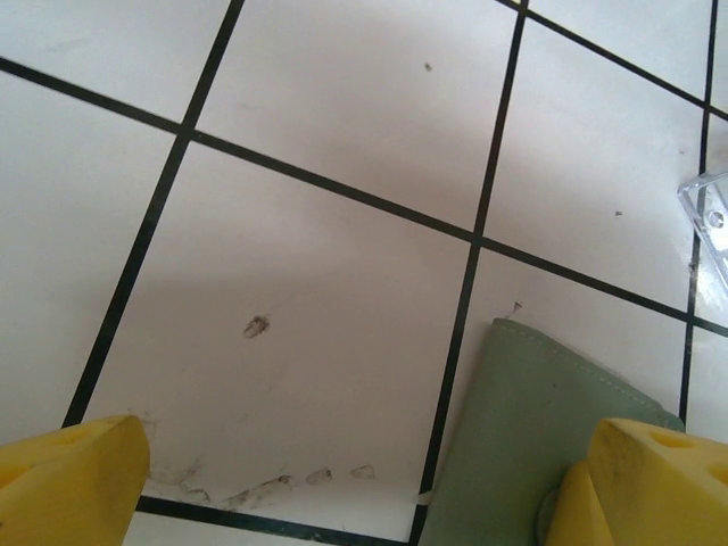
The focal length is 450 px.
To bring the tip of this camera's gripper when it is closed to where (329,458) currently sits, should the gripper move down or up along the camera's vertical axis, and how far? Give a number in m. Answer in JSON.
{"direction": "down", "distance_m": 0.019}

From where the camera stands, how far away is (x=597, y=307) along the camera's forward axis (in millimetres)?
166

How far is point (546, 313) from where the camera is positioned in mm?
159

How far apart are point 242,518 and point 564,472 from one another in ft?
0.335

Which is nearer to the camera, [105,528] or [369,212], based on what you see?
[105,528]

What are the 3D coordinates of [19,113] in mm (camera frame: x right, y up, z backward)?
(-92, 44, -120)

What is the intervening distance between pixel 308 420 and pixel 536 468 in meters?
0.077

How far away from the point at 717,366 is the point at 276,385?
17.4cm

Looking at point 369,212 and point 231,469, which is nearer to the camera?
point 231,469

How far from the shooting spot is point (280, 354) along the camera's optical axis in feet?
0.427

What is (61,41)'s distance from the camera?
12.6 cm

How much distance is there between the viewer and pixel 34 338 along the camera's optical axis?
11.3 centimetres

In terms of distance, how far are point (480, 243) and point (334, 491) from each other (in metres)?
0.092

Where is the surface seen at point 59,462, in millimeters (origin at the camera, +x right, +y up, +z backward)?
(-48, -30, -71)

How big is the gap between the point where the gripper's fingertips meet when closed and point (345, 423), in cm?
4.0

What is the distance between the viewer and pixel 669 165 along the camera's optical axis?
18.9 centimetres

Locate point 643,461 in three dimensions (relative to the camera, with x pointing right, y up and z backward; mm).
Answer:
(49, -32, -77)

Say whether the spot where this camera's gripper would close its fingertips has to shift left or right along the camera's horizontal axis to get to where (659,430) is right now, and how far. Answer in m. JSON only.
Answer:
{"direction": "right", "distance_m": 0.054}

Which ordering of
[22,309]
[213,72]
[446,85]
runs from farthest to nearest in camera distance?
[446,85]
[213,72]
[22,309]

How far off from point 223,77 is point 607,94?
0.153 meters

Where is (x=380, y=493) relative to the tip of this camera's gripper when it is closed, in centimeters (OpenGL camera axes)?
(0.4, -3.0, -3.8)

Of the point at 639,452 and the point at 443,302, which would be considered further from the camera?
the point at 443,302

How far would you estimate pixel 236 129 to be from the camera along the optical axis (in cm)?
13.7

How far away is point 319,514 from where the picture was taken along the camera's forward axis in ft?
0.414

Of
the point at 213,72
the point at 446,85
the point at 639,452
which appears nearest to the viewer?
the point at 639,452

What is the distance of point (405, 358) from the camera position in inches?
5.55
